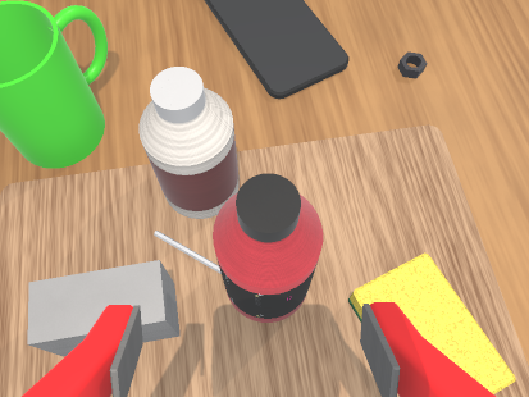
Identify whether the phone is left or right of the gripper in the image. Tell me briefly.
Right, I think.
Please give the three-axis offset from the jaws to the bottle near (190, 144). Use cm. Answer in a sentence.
I'd say 3.2 cm left, 2.0 cm up and 15.6 cm forward.
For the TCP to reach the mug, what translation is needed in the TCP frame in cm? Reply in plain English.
13.3 cm left, 4.2 cm up and 20.2 cm forward in the gripper frame.
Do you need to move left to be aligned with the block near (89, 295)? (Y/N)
Y
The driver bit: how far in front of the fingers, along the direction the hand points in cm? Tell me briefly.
Roughly 19.9 cm.
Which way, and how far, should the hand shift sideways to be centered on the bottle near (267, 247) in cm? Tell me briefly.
Approximately 1.0 cm right.
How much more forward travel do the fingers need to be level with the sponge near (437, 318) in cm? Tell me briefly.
Estimated 14.2 cm.
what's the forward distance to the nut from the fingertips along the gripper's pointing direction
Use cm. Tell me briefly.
30.8 cm ahead.
